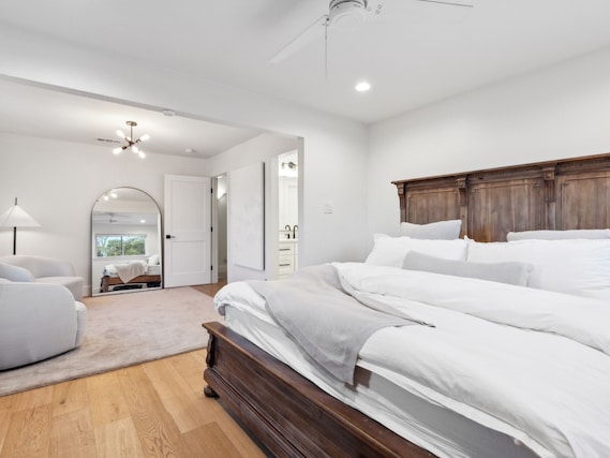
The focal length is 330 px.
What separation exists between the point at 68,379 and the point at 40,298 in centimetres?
68

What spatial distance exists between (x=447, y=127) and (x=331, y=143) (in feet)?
4.22

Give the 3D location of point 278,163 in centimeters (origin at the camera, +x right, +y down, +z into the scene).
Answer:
(-38, -94, 471)

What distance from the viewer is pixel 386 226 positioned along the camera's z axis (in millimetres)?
4008

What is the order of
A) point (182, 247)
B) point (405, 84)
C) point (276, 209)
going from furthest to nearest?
point (182, 247), point (276, 209), point (405, 84)

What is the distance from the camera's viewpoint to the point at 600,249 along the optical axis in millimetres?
1796

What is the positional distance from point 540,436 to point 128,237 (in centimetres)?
611

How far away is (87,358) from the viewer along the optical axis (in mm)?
2743

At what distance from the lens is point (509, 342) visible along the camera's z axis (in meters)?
1.11

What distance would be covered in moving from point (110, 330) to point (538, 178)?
4.31 m

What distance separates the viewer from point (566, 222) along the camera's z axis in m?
2.52

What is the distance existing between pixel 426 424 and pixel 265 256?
13.1 feet

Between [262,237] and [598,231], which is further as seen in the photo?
[262,237]

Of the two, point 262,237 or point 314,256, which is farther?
point 262,237

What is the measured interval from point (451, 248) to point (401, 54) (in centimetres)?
157

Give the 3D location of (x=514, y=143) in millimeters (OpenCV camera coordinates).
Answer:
(1892, -775, 2932)

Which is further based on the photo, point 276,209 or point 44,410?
point 276,209

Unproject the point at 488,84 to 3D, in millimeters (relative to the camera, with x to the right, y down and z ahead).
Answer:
(1741, -1373, 3081)

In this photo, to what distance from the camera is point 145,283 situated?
5.70 m

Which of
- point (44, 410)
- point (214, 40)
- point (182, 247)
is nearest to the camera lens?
point (44, 410)

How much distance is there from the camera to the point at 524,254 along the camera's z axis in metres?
1.98

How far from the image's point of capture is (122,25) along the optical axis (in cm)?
224

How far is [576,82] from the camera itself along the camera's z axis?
2.59m
